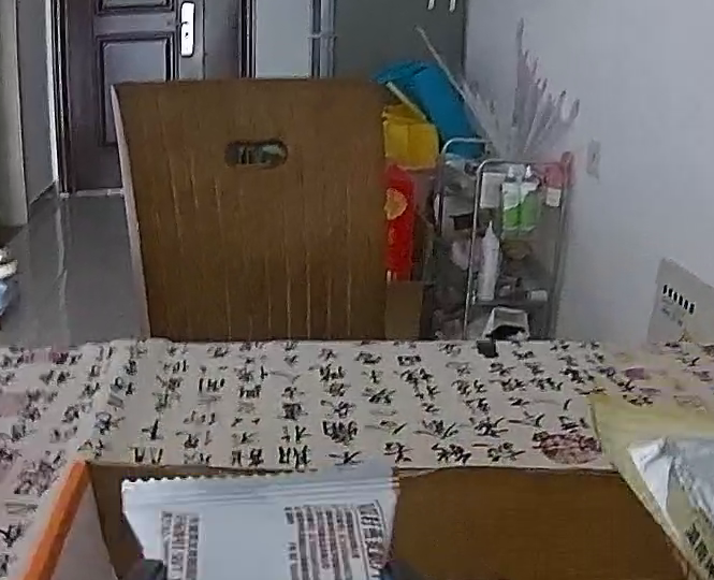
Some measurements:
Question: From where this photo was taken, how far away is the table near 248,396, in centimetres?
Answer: 53.6 cm.

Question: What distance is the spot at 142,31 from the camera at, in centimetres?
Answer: 438.8 cm.

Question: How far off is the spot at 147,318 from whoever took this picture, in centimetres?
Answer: 109.1 cm.

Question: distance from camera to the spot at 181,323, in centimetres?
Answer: 111.7 cm.

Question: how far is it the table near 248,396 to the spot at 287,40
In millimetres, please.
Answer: 4256 mm.

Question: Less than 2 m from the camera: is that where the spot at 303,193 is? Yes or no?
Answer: Yes.

